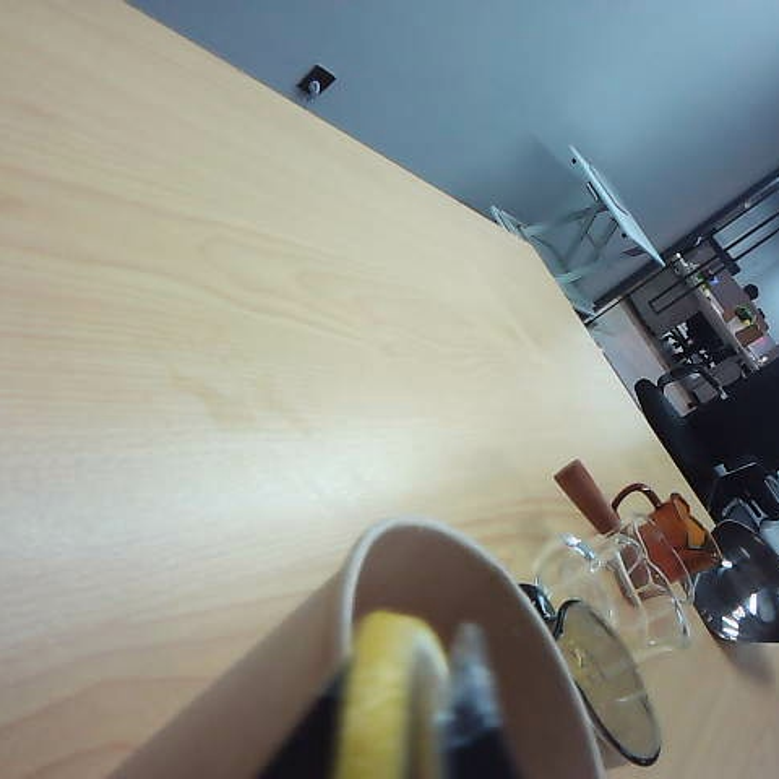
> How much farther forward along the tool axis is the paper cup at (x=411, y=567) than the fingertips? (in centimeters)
That'd be 5.1 cm.
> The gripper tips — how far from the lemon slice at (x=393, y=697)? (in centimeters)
Approximately 0.7 cm.
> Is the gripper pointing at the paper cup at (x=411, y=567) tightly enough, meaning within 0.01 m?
no
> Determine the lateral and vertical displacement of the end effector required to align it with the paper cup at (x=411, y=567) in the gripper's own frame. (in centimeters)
Move 0.5 cm to the left and 2.7 cm down.
